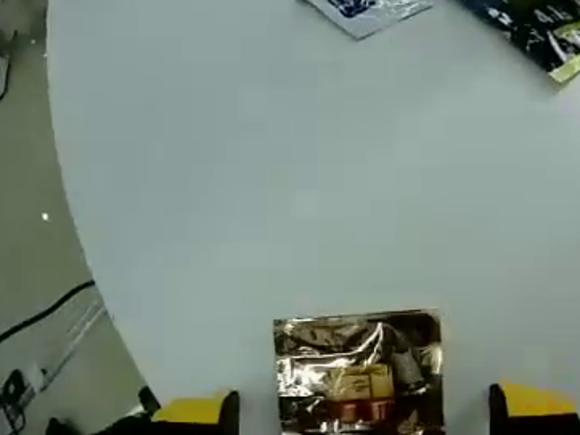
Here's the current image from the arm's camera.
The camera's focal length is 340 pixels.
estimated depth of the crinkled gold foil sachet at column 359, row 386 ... 115 mm
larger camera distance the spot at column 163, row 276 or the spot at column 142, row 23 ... The spot at column 142, row 23
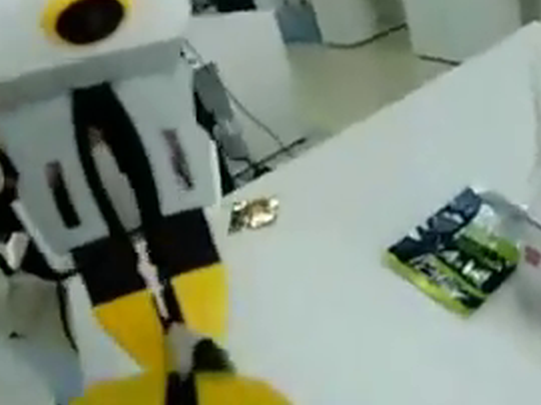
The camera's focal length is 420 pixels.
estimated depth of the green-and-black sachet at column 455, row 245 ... 373 mm
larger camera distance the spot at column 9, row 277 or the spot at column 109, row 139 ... The spot at column 9, row 277
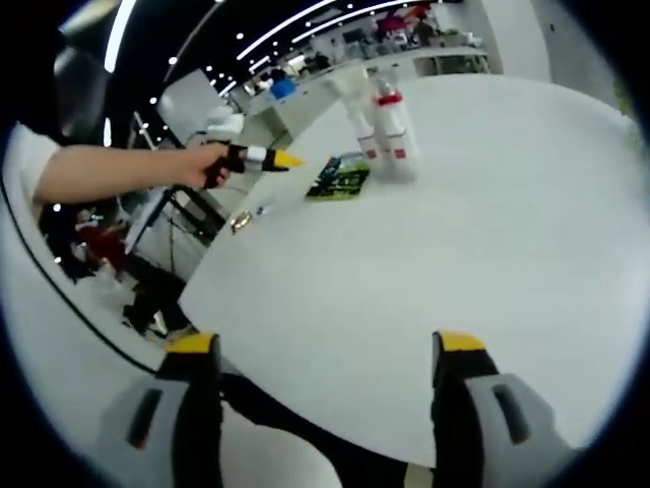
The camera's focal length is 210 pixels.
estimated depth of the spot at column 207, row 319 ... 313 mm
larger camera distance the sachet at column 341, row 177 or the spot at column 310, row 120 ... The spot at column 310, row 120
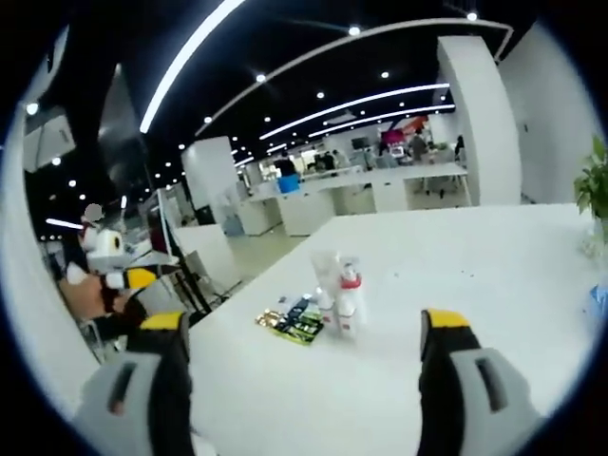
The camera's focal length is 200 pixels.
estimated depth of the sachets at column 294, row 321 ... 445 mm
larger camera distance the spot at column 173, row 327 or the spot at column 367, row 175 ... The spot at column 367, row 175
